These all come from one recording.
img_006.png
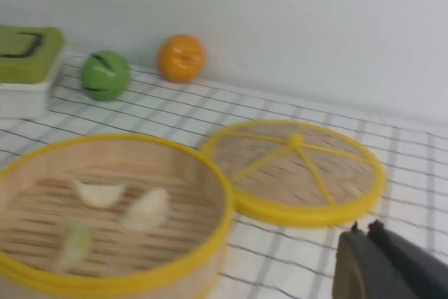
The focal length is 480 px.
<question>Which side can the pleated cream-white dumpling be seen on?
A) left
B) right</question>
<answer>A</answer>
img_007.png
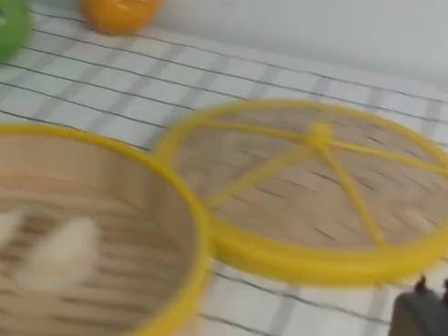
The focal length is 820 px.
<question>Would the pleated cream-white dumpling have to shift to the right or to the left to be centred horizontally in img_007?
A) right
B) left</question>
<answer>A</answer>
